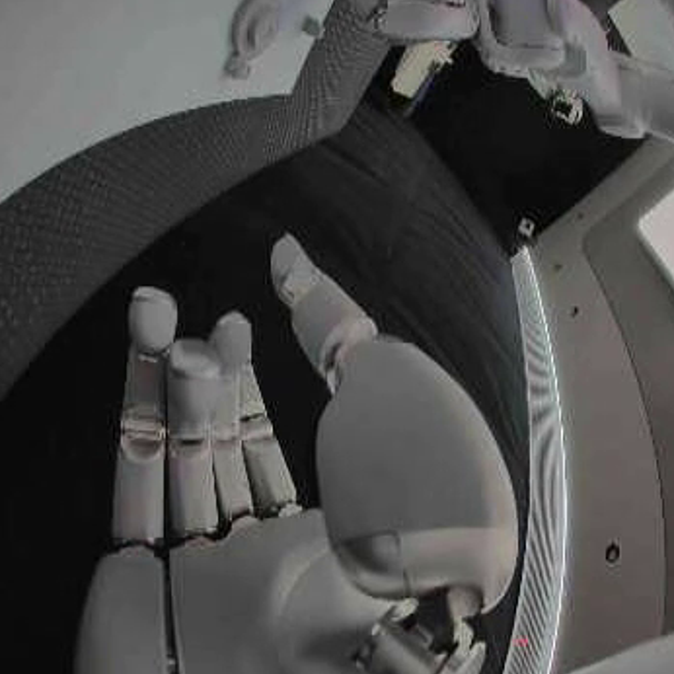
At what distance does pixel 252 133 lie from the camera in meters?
0.327

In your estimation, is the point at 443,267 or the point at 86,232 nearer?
the point at 86,232

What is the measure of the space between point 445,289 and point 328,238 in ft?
2.513

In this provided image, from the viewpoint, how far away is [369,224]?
123.5cm

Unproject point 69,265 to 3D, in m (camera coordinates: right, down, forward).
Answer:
(-0.230, -0.056, 0.151)

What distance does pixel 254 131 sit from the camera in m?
0.326

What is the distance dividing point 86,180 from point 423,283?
135.1 centimetres

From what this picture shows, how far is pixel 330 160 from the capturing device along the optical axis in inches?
50.16

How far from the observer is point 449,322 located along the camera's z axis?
1.339 m

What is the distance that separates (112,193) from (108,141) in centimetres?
4.5

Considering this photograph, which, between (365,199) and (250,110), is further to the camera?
(365,199)

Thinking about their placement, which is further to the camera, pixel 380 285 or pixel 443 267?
pixel 443 267

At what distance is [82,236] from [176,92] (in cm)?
12.9

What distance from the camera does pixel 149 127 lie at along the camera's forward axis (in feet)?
0.532

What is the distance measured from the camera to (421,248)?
144.8 centimetres

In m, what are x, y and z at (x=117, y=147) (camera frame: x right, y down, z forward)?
(-0.168, -0.127, 0.143)

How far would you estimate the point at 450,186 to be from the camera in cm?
233.3
